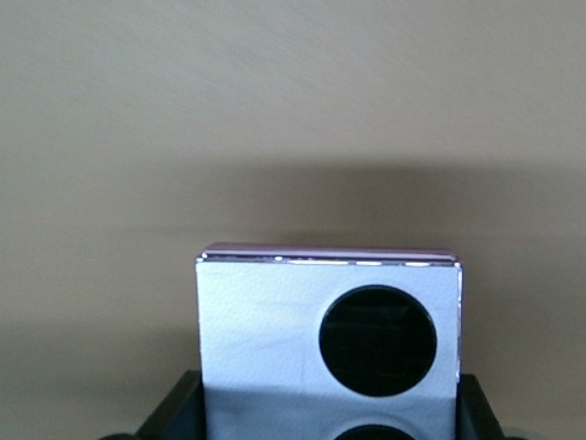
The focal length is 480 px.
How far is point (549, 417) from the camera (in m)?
0.227
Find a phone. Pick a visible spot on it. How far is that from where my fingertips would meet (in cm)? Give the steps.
Where the fingertips would meet: pixel (330, 390), depth ~ 16.4 cm
Phone: pixel (330, 345), depth ~ 12.9 cm
Ahead = object depth - fingertip depth = 12.9 - 16.4 = -3.5 cm
Right of the fingertips ~ 0.2 cm
Down from the fingertips ~ -2.6 cm
Straight-line distance = sqrt(ahead**2 + right**2 + down**2) = sqrt((-3.5)**2 + 0.2**2 + (-2.6)**2) = 4.4 cm
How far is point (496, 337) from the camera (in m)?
0.217
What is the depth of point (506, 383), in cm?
22.3
